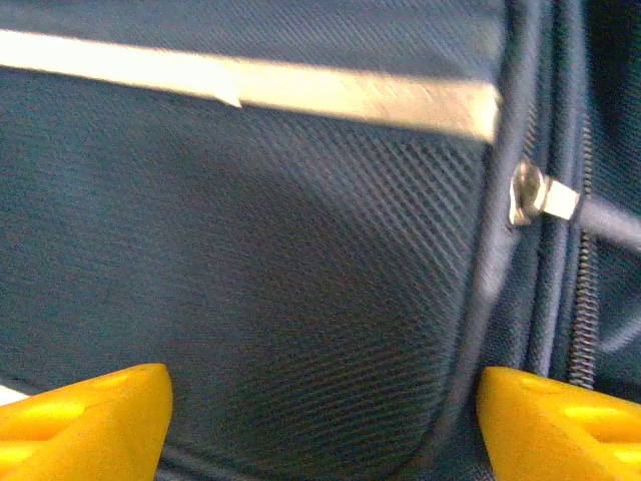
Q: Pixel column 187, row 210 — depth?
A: Somewhere near 3.9 inches.
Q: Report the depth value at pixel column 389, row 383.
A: Approximately 3.4 inches.
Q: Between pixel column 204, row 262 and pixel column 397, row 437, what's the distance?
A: About 2.4 inches.
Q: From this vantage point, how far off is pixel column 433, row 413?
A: Around 3.3 inches.
